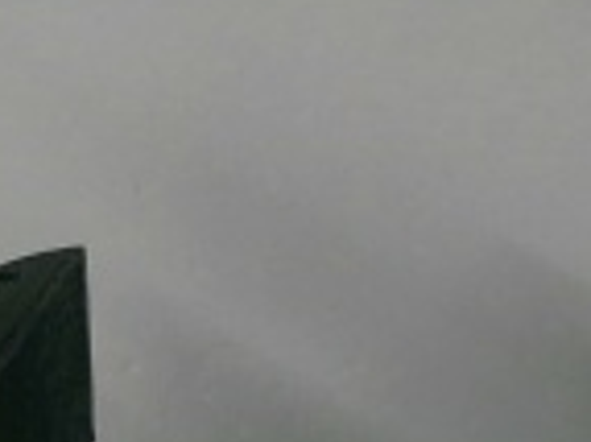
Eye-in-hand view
> Tell me the distance from the camera to the spot at 402,311.
approx. 0.145 metres
> Who is nearer to the camera, the spot at 415,80 or the spot at 386,439?
the spot at 386,439
> What's the camera's distance to the spot at 316,125?
approx. 0.165 metres
> how about the spot at 555,249, is it farther than 0.2 metres from the camera
no
> How far is the spot at 448,373 from where the picture was taken?
approx. 0.139 metres
